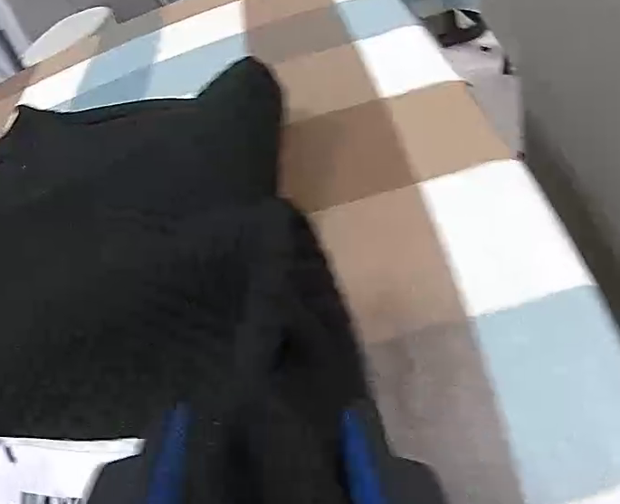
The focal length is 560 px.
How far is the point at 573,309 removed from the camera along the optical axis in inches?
6.92

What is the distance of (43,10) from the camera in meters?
2.00

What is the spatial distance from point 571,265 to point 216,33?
33.4 cm

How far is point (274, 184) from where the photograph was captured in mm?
258

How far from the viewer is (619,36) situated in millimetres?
220

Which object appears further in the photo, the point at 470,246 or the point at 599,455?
the point at 470,246

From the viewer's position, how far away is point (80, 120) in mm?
350

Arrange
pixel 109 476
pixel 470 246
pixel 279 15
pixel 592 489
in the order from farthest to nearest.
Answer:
pixel 279 15
pixel 470 246
pixel 592 489
pixel 109 476

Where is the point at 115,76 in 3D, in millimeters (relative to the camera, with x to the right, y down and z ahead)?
(-155, -145, 417)

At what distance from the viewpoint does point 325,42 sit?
351 millimetres

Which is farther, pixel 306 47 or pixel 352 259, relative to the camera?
pixel 306 47

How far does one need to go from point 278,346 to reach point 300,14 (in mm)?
309

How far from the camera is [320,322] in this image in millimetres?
173

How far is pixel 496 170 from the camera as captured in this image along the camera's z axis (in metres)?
0.23

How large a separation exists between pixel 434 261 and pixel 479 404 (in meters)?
0.06

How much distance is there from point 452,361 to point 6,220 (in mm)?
255

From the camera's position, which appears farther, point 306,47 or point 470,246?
point 306,47

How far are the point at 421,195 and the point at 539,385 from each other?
99 millimetres

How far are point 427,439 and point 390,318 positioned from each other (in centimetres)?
4.9

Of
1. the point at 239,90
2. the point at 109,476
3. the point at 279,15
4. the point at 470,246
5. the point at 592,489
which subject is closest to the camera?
the point at 109,476

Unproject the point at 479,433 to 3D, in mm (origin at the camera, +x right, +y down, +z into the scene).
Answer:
(53, 54, 158)

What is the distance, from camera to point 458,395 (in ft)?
0.55

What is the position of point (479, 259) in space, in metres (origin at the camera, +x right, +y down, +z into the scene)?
(0.064, 0.002, 0.202)
